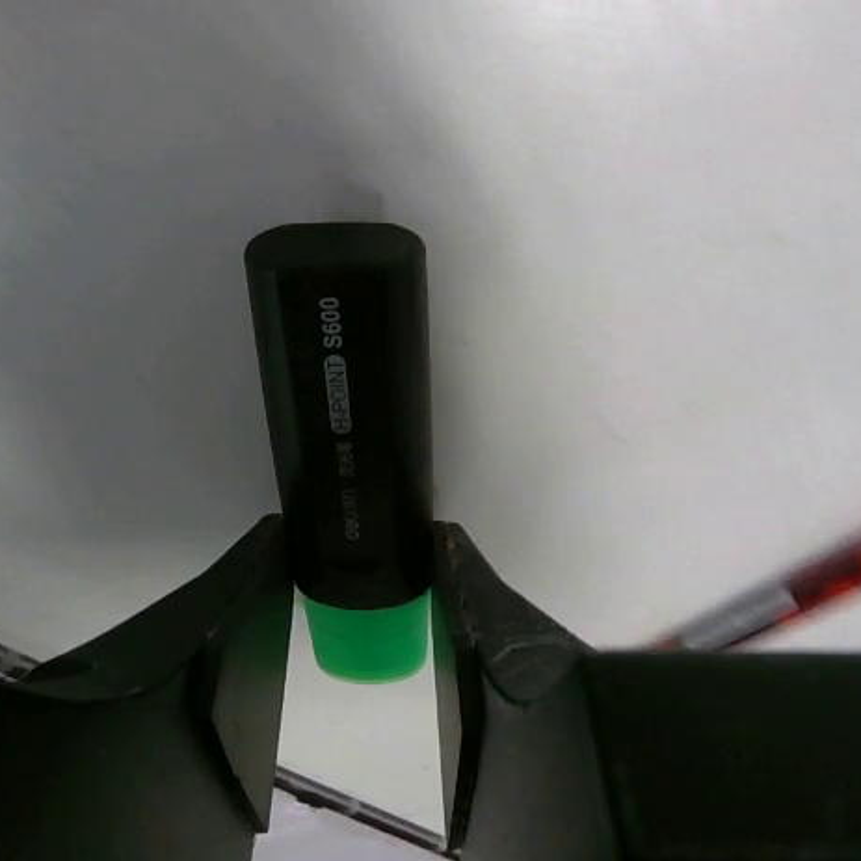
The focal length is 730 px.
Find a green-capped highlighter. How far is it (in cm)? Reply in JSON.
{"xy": [339, 296], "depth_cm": 9.7}
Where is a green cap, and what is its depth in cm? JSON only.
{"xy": [359, 646], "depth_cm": 14.9}
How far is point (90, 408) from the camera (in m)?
0.129
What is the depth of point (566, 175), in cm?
10.3
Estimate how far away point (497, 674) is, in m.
0.072
